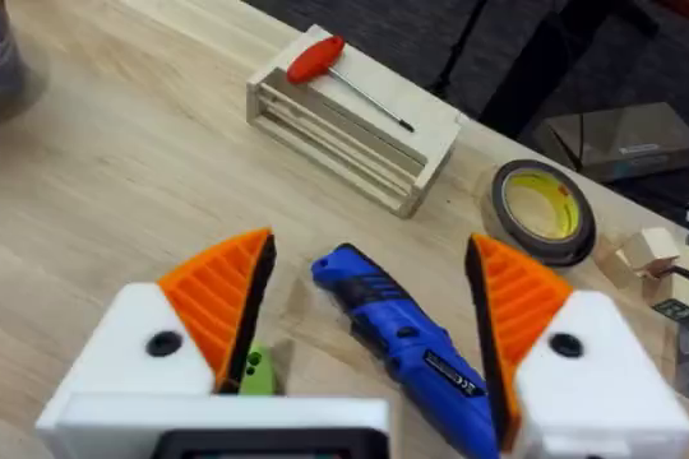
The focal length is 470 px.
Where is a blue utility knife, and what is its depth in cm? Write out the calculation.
Position in the image: (406, 338)
Opposite edges: (389, 374), (443, 329)
Apparent size = √((443 − 389)² + (374 − 329)²) = 70 px
Actual size ≈ 5.3 cm
Distance from the camera = focal length × actual size / apparent size = 470 × 5.3 / 70 = 35.6 cm
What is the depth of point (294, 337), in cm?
36.7
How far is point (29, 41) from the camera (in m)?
0.449
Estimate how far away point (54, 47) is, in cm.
45.2
